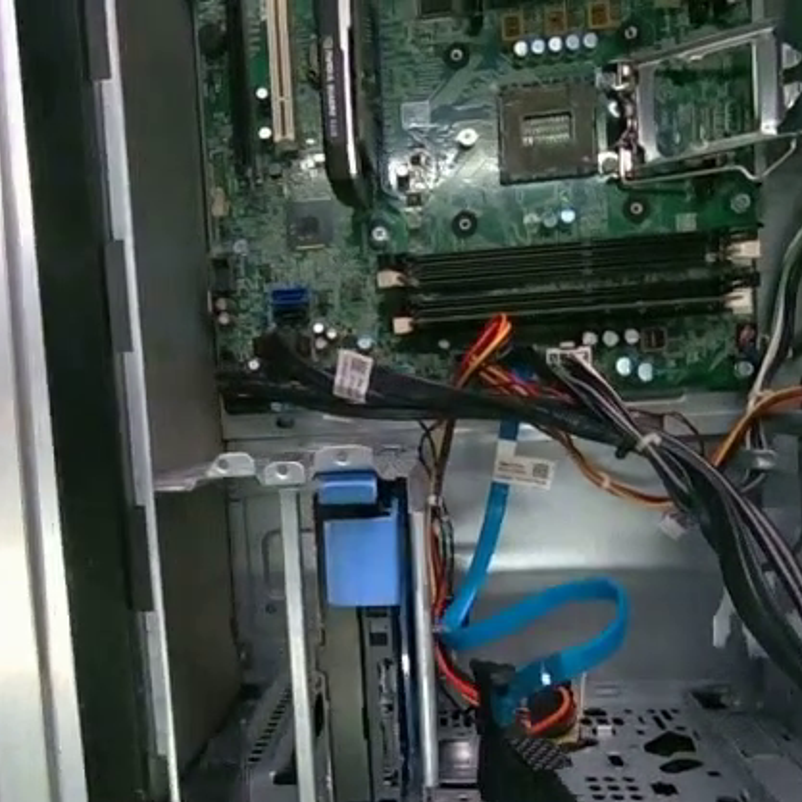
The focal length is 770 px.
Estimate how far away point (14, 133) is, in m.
0.398
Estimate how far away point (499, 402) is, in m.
0.289
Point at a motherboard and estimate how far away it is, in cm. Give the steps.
Position in the image: (431, 168)
Edge pixels: (208, 198), (758, 198)
Apparent size = 758 - 208 = 550 px
Actual size ≈ 24.5 cm
Depth = focal length × actual size / apparent size = 770 × 24.5 / 550 = 34.3 cm
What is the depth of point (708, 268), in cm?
32.4
